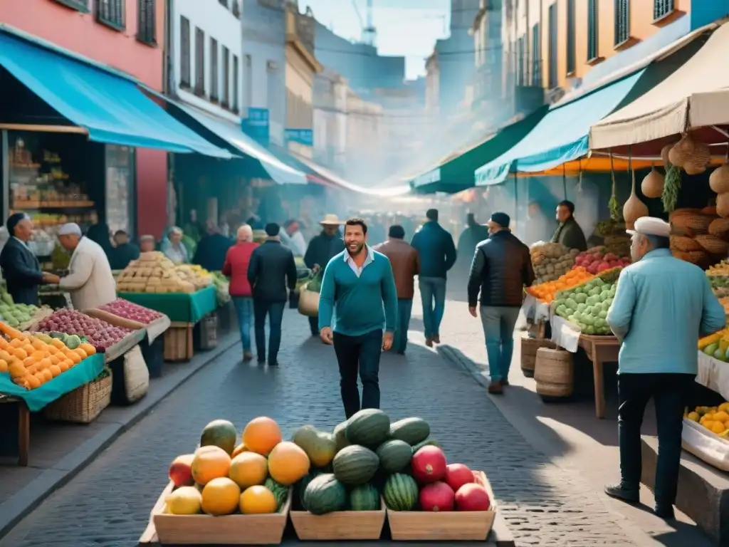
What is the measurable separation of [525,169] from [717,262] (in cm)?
377

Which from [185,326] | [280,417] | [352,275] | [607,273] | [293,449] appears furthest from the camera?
[185,326]

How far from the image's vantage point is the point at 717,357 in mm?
8680

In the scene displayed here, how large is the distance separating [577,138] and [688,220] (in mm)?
1657

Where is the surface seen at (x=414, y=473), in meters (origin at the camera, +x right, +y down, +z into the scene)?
(0.25, 0.99, 5.60)

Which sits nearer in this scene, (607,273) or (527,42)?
(607,273)

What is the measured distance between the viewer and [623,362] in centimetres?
750

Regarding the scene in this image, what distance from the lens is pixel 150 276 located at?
1574 cm

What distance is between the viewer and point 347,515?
524cm

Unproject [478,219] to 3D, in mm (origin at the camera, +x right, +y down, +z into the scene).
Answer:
(4643, -2184, 46094)

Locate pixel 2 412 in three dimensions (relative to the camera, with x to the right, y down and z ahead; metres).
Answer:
(-2.89, 1.10, 9.05)

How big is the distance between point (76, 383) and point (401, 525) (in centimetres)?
550

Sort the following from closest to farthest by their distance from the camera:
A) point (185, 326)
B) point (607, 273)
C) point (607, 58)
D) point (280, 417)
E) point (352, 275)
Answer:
point (352, 275), point (280, 417), point (607, 273), point (185, 326), point (607, 58)

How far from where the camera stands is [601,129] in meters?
11.7

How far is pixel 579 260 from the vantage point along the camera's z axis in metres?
15.3

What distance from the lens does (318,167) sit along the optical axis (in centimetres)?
5619

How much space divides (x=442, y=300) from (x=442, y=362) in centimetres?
199

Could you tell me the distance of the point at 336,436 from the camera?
19.5 feet

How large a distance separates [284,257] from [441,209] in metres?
60.1

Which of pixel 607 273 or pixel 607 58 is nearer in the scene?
pixel 607 273

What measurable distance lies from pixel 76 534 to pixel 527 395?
6.80 metres

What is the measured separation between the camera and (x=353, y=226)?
8672 millimetres

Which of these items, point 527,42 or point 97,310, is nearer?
point 97,310
